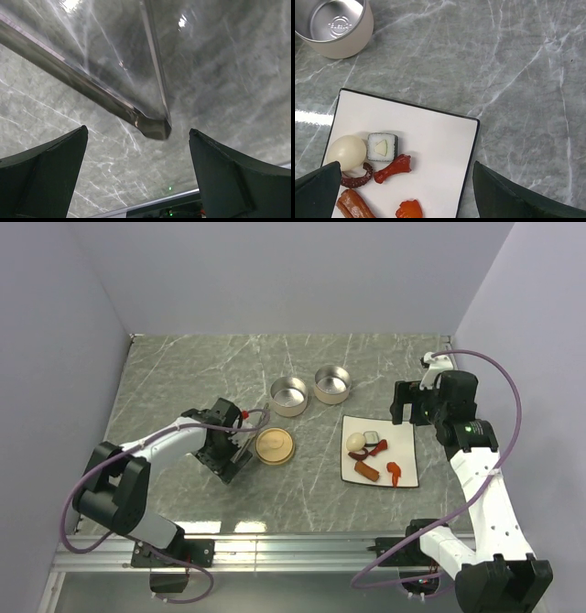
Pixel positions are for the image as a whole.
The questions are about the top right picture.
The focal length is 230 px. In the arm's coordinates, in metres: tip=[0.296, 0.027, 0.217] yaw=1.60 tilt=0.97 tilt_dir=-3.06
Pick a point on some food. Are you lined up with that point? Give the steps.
Food: pixel (357, 214)
Where the gripper would land, going straight down: (420, 163)
Offset right in the picture ≈ -0.090 m
Offset up in the picture ≈ -0.073 m
Picture right, in the arm's axes = (cos(yaw), sin(yaw)) = (cos(1.60), sin(1.60)) = (-0.029, 1.000)
Picture up, in the arm's axes = (-sin(yaw), cos(yaw)) = (-1.000, -0.029)
Move = offset right · picture right + offset up · picture up = -0.090 · (-0.029, 1.000) + (-0.073) · (-1.000, -0.029) = (0.076, -0.088) m
New position = tip + move = (0.296, 0.027) + (0.076, -0.088) = (0.372, -0.061) m
Length of the move = √(0.076² + (-0.088)²) = 0.116 m
Lined up (within 0.02 m)? 0.116 ≥ 0.02, so no
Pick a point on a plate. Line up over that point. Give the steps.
Plate: pixel (467, 152)
Where the gripper would land, going straight down: (420, 163)
Offset right in the picture ≈ 0.069 m
Offset up in the picture ≈ 0.016 m
Picture right, in the arm's axes = (cos(yaw), sin(yaw)) = (cos(1.60), sin(1.60)) = (-0.029, 1.000)
Picture up, in the arm's axes = (-sin(yaw), cos(yaw)) = (-1.000, -0.029)
Move = offset right · picture right + offset up · picture up = 0.069 · (-0.029, 1.000) + 0.016 · (-1.000, -0.029) = (-0.018, 0.069) m
New position = tip + move = (0.296, 0.027) + (-0.018, 0.069) = (0.278, 0.096) m
Length of the move = √((-0.018)² + 0.069²) = 0.071 m
Already lined up (within 0.02 m)? 0.071 ≥ 0.02, so no
